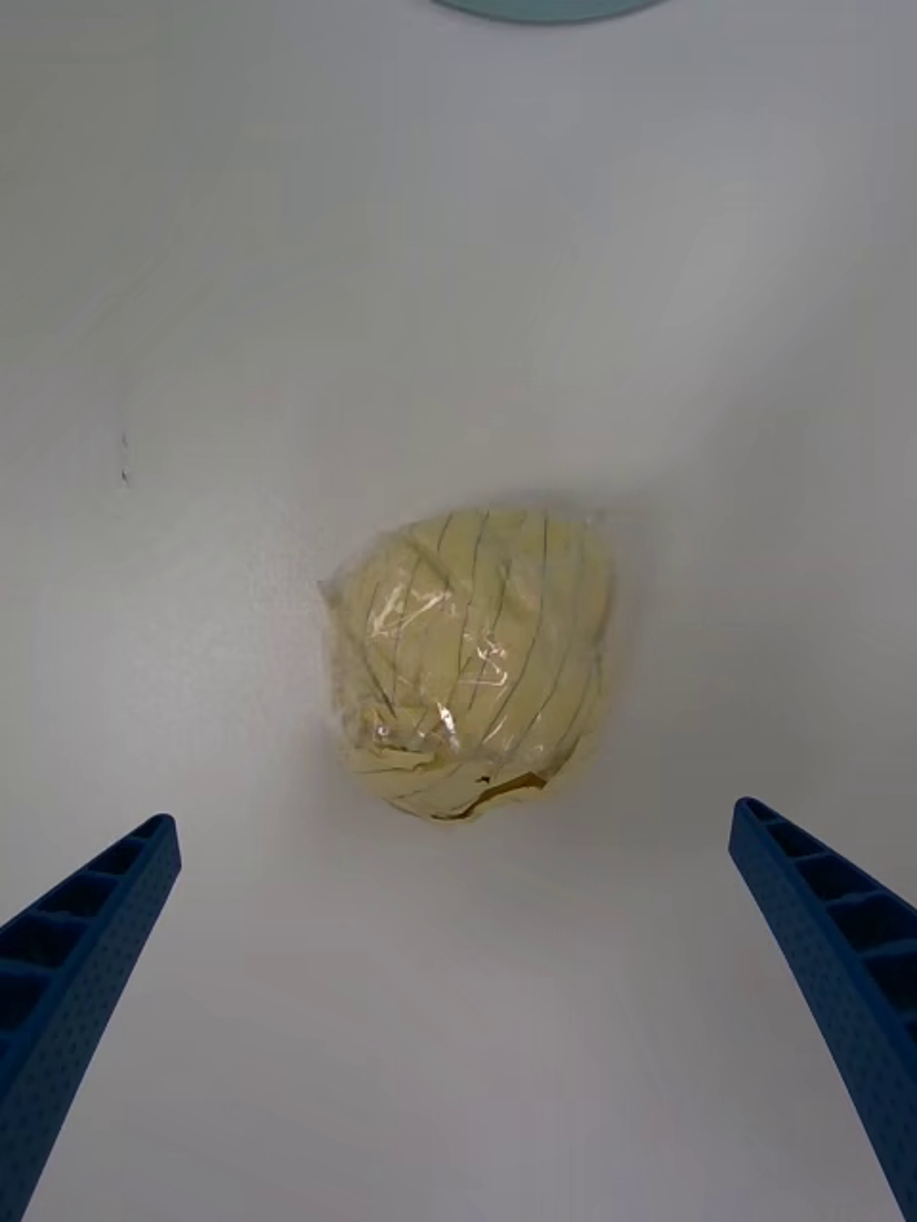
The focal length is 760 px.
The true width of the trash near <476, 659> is 0.055 m.
